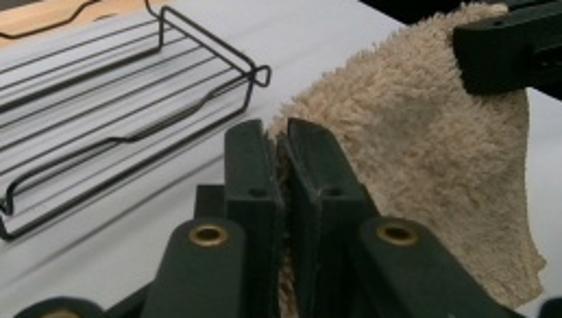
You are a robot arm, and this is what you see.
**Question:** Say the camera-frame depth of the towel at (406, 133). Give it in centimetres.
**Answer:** 15.6 centimeters

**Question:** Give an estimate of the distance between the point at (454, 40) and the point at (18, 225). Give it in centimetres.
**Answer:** 24.2 centimeters

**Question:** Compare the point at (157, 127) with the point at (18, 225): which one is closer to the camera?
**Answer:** the point at (18, 225)

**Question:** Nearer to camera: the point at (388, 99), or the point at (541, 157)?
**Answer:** the point at (388, 99)

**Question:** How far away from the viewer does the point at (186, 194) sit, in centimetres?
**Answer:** 30.0 centimeters

